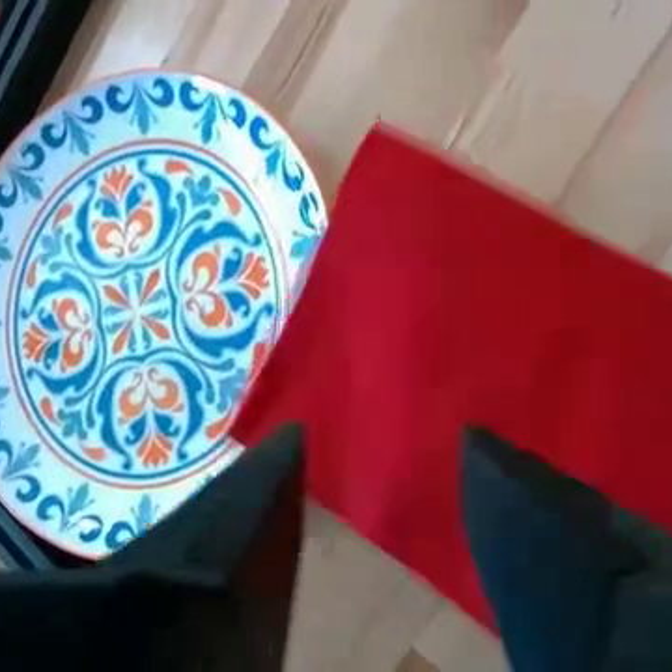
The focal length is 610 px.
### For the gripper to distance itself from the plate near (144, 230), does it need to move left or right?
right

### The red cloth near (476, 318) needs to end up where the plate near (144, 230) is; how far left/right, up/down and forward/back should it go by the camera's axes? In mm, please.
left: 130 mm / up: 42 mm / forward: 77 mm

